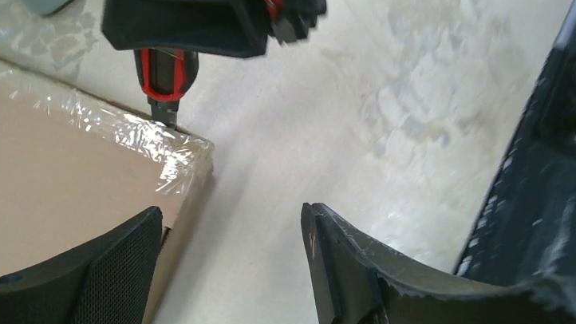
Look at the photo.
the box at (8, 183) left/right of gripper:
left
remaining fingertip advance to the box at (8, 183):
0.050 m
